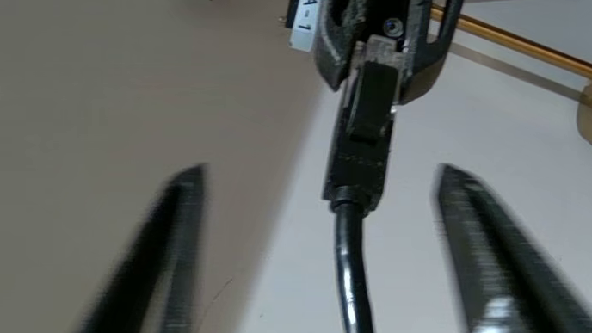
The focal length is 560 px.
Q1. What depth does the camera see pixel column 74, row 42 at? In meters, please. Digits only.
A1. 0.474

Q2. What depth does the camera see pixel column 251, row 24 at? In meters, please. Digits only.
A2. 0.532

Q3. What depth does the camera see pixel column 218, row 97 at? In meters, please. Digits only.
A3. 0.486

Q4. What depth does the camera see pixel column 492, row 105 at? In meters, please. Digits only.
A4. 0.580

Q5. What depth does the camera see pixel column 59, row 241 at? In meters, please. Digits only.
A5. 0.389

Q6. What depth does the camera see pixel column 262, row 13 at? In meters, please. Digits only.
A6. 0.541

